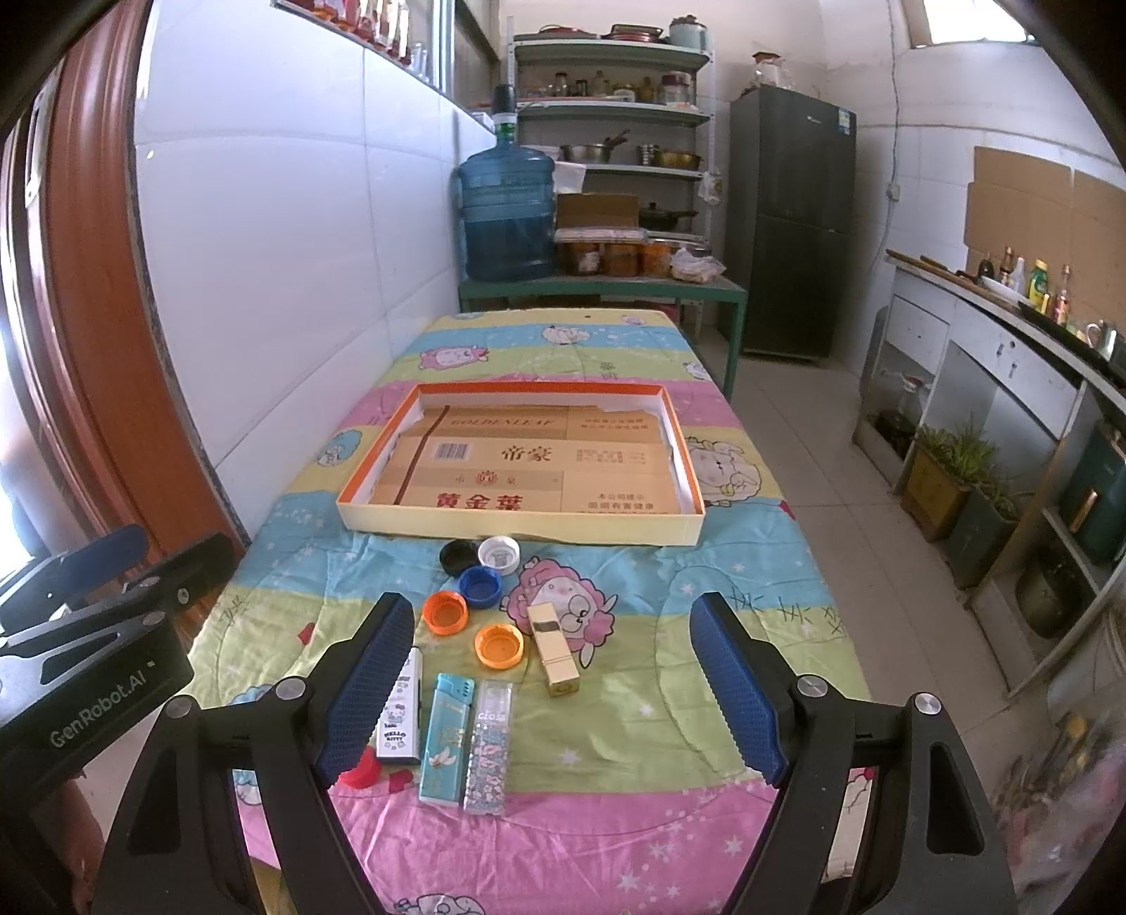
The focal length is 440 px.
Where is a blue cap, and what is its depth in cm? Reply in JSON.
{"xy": [478, 583], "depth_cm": 30.6}
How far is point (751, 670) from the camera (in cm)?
7.8
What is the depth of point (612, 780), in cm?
19.3
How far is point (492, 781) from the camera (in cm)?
18.0
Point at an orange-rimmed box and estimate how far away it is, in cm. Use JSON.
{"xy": [592, 526], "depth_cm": 32.5}
